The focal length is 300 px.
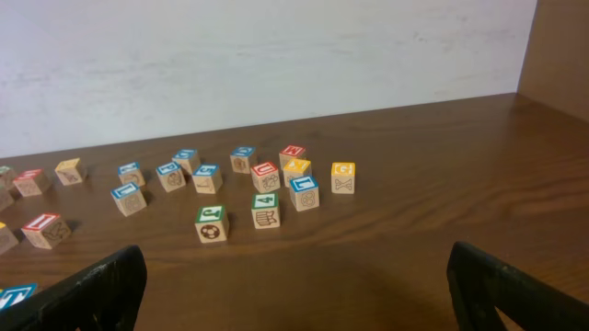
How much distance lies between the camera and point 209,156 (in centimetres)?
52.1

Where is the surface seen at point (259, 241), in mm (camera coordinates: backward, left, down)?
(-337, 37, 87)

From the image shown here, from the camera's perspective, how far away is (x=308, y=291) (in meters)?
0.277

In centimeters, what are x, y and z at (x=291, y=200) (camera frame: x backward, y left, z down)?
(-39.5, 0.0, 4.9)

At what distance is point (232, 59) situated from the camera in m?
0.551

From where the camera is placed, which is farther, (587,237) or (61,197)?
(61,197)

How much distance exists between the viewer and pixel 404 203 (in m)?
0.370

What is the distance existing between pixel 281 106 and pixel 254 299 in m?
0.411

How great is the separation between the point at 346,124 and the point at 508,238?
33.6cm

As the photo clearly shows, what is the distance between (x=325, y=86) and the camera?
23.45 inches

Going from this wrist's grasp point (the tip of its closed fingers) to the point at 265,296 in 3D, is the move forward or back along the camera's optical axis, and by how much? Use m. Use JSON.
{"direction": "forward", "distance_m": 0.181}

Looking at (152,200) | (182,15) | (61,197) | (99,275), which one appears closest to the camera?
(99,275)

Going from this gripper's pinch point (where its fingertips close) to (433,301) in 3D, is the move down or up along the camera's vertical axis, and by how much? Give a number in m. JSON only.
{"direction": "down", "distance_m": 0.084}

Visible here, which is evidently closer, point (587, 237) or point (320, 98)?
point (587, 237)

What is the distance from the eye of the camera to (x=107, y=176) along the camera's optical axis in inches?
19.61

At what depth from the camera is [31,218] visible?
0.420 metres

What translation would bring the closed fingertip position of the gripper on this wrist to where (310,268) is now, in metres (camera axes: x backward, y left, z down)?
(-0.203, -0.019, 0.070)

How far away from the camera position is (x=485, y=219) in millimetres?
335

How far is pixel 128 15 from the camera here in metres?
0.498

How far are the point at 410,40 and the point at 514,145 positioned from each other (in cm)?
26.2

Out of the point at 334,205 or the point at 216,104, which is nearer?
the point at 334,205

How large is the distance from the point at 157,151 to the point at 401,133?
45.1 centimetres

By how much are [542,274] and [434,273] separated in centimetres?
9.4

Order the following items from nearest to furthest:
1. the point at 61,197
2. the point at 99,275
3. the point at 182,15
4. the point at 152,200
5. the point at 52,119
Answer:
the point at 99,275, the point at 152,200, the point at 61,197, the point at 182,15, the point at 52,119

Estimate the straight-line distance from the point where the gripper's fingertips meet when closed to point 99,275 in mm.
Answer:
52

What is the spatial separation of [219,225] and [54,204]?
29.8cm

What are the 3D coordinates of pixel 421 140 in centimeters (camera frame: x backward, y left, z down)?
(-50.4, -22.1, -4.1)
